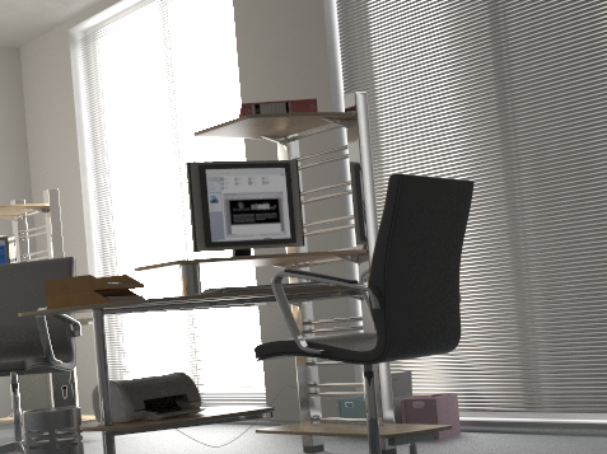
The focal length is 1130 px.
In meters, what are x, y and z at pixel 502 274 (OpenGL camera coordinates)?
(0.95, -0.23, -5.49)

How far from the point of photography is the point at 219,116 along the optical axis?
284 inches

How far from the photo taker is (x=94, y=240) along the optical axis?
27.6 ft

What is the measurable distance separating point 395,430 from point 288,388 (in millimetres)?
2121

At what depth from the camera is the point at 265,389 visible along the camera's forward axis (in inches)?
266

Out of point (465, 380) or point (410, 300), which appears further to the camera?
point (465, 380)

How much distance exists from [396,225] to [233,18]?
3.77 metres

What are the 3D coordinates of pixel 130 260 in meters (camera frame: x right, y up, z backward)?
(-1.24, -0.23, -8.01)

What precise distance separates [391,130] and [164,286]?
2.33 m

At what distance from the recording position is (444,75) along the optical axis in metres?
5.77

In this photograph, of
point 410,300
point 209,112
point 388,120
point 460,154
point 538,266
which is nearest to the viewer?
point 410,300

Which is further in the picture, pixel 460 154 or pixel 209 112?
pixel 209 112

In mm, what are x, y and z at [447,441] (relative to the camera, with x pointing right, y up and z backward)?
(659, -986, -5175)

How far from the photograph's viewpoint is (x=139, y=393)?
13.8 feet

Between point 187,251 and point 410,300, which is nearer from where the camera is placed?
point 410,300

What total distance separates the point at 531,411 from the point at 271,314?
1.88 m

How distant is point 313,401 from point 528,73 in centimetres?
181

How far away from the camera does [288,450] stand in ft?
17.4

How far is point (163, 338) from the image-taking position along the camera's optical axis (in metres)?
7.70

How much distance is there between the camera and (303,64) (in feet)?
21.2

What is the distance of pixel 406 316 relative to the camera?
12.2 feet

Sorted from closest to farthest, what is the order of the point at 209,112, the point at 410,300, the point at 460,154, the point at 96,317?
the point at 410,300 → the point at 96,317 → the point at 460,154 → the point at 209,112

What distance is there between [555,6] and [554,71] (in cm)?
29
